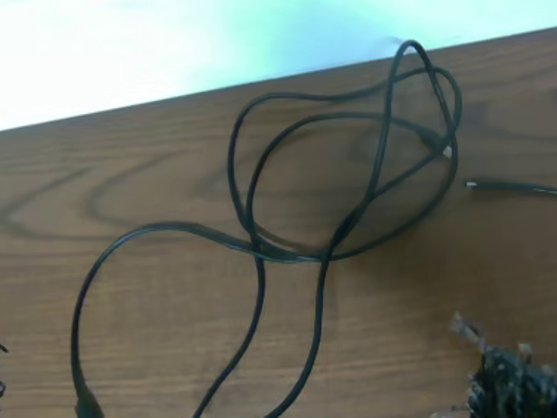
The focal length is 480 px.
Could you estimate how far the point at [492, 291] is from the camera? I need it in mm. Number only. 357
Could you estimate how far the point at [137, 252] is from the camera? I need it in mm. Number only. 397
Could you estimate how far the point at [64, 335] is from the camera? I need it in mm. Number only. 370
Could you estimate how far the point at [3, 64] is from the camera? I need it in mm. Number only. 397
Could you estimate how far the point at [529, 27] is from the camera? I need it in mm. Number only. 449
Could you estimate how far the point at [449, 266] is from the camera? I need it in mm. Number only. 368
